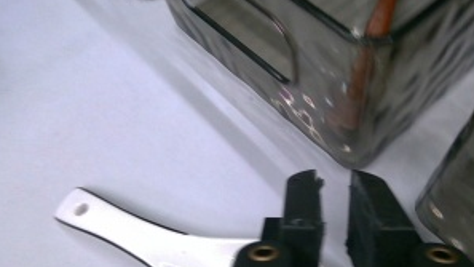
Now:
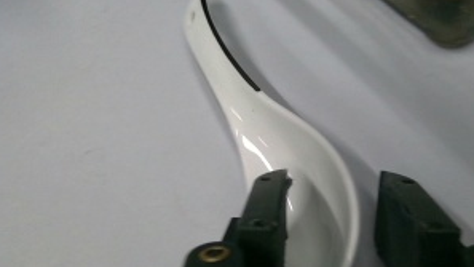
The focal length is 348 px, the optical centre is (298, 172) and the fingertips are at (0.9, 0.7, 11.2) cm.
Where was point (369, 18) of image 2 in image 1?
[286, 140]
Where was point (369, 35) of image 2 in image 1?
[288, 158]
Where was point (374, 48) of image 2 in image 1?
[291, 168]
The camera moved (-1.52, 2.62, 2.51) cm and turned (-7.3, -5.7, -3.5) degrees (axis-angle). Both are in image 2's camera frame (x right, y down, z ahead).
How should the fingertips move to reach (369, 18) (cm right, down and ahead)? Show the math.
Match in image 1: (286, 140)
Lens distortion: small
With the camera's turn undone = (286, 140) rotated by (7.3, 5.7, 3.5) degrees = (324, 95)
Disparity in y = 95 − 18 = 77 px
Pixels from centre = 95 − 172 = -77 px
Depth = (focal length × move down − pixels from centre × move ahead) / disparity = (348 × 2.62 − (-77) × 2.51) / 77 = (911.76 − (-193.27)) / 77 = 1105.03 / 77 = 14.4 cm
Right of the camera = (x − centre x) × depth / focal length = (369 − 298) × 14.4 / 348 = 2.9 cm
Down from the camera = (y − centre y) × depth / focal length = (18 − 172) × 14.4 / 348 = -6.4 cm
From the fingertips = (right, down, depth) − fingertips = (2.9, -6.4, 14.4) − (0.9, 0.7, 11.2) = (2.0, -7.1, 3.2) cm
Is that point where the fingertips would close? no
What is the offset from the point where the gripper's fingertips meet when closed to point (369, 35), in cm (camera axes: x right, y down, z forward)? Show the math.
Match in image 1: (288, 158)
Lens distortion: small
With the camera's turn undone = (288, 158) rotated by (7.3, 5.7, 3.5) degrees = (325, 113)
Disparity in y = 113 − 35 = 78 px
Pixels from centre = 113 − 172 = -59 px
Depth = (focal length × move down − pixels from centre × move ahead) / disparity = (348 × 2.62 − (-59) × 2.51) / 78 = (911.76 − (-148.09)) / 78 = 1059.85 / 78 = 13.6 cm
Right of the camera = (x − centre x) × depth / focal length = (369 − 298) × 13.6 / 348 = 2.8 cm
Down from the camera = (y − centre y) × depth / focal length = (35 − 172) × 13.6 / 348 = -5.4 cm
From the fingertips = (right, down, depth) − fingertips = (2.8, -5.4, 13.6) − (0.9, 0.7, 11.2) = (1.9, -6.1, 2.4) cm
Is that point where the fingertips would close? no
